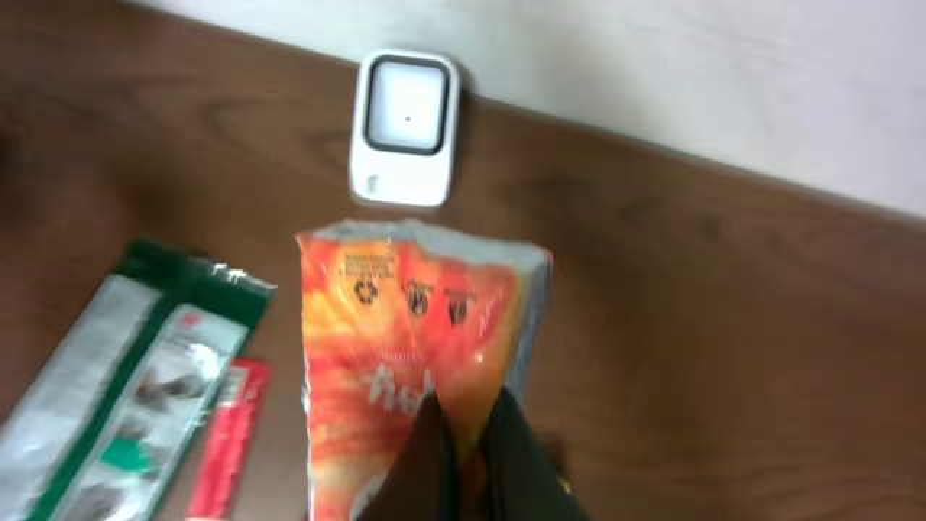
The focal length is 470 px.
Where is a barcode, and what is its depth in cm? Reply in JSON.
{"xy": [233, 384], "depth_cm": 39.8}
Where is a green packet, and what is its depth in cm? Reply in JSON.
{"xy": [110, 413], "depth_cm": 37.5}
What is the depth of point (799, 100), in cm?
42.0
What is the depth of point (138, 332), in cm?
39.5
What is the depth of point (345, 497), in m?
0.096
